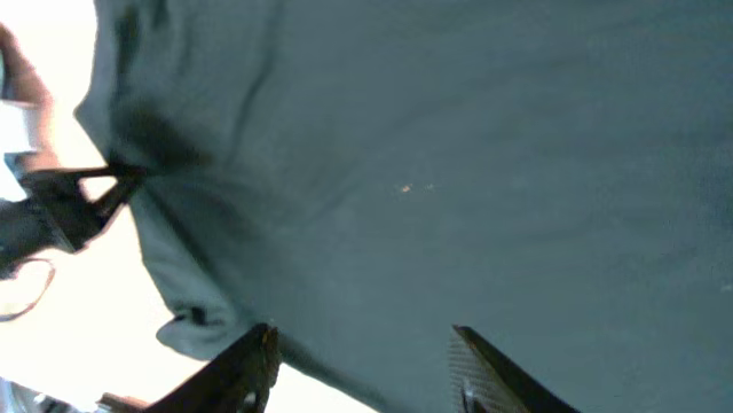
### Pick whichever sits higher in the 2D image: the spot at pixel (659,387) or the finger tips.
the finger tips

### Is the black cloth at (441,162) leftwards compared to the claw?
nope

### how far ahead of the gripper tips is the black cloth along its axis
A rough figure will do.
185 millimeters

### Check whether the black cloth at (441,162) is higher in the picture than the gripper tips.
yep

